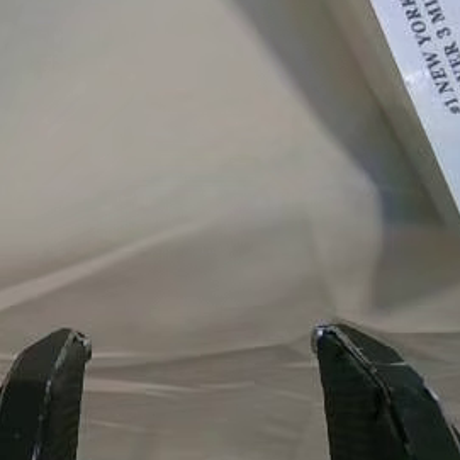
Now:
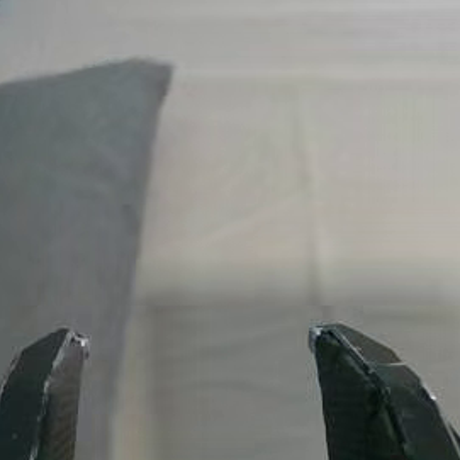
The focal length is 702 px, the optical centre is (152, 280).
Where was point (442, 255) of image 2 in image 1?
out of view
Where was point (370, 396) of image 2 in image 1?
on the gripper
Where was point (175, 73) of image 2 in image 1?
out of view
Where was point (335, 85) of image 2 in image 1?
out of view
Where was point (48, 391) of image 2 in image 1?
on the gripper
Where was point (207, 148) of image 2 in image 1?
out of view
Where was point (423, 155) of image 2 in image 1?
out of view
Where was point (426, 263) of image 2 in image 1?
out of view
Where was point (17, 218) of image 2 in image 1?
out of view
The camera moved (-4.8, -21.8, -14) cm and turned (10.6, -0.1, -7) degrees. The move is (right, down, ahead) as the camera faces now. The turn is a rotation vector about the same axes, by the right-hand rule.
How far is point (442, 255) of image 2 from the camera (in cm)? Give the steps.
In image 1: out of view, so can't triangulate
Depth by eye ≈ 47.9 cm
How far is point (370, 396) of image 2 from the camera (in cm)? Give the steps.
In image 1: it moves with the camera, so can't triangulate
Depth by eye ≈ 8.7 cm
